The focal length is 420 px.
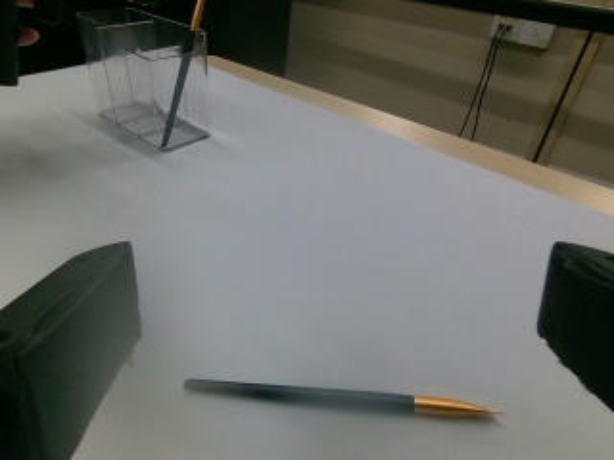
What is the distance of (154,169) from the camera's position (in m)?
0.36

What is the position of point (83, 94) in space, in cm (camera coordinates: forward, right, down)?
(49.0, -26.7, -16.2)

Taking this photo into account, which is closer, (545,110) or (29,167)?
(29,167)

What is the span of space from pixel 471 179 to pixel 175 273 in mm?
279

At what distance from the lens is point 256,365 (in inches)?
8.43

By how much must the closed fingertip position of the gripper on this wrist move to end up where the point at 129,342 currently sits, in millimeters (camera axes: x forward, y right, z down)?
(-30, -42, 16)

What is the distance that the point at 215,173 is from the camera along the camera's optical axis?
0.37 metres

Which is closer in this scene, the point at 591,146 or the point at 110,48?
the point at 110,48

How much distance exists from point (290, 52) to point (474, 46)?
756mm

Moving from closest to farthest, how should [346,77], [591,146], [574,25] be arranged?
[574,25] < [591,146] < [346,77]

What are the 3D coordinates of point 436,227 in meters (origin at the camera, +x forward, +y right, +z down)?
(0.325, 0.100, -0.002)

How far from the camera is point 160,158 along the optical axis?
0.38 meters

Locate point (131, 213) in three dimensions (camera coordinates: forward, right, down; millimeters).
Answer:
(310, -132, -12)

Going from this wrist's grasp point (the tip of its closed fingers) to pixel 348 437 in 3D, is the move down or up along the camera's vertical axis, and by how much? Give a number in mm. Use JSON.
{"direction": "down", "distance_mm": 87}

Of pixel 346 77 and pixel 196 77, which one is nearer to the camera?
pixel 196 77

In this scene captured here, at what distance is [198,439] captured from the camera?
0.18 m

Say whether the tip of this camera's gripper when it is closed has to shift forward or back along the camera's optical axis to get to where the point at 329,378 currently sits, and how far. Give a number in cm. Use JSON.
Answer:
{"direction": "forward", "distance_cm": 9.9}

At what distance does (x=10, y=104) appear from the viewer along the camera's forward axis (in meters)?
0.46

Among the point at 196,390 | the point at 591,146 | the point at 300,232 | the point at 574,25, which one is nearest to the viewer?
the point at 196,390

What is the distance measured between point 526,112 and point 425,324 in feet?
4.50

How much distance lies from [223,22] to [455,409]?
3.880 feet

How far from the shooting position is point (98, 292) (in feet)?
0.23

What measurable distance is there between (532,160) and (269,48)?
37.57 inches

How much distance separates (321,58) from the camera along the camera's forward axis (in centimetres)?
170.1

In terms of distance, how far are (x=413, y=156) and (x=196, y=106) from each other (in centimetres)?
21.9

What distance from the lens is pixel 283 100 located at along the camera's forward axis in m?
0.52

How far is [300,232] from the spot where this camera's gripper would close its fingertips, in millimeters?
194
